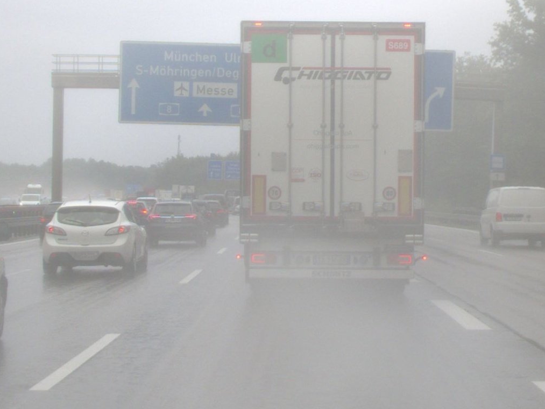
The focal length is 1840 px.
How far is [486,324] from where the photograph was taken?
22015mm

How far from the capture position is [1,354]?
15601 mm

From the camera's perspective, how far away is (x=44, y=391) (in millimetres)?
14245

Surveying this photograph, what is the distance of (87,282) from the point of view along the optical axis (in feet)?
115

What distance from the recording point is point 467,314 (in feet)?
77.7

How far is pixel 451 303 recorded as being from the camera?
1018 inches

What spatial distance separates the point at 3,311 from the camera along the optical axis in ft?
51.7
